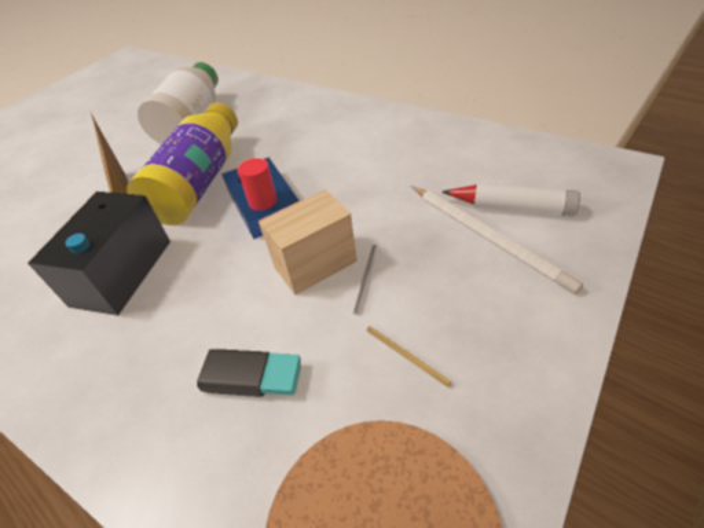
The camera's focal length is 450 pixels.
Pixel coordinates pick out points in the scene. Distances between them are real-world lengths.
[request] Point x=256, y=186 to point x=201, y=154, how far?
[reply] 3 inches
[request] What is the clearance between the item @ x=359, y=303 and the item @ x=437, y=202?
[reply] 2 inches
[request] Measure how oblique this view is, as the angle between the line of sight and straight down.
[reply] 43°
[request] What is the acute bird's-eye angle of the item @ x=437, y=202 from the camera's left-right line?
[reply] 51°
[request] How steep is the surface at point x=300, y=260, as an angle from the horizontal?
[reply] 90°
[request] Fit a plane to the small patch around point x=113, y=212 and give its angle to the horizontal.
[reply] 1°
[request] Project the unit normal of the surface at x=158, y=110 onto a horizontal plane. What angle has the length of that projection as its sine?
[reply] 89°
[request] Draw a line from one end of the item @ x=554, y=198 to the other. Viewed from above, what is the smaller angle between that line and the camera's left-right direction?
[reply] 15°
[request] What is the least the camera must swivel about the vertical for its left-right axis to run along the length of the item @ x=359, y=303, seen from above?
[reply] 76°
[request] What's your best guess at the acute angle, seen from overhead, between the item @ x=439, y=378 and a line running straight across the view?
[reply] 42°
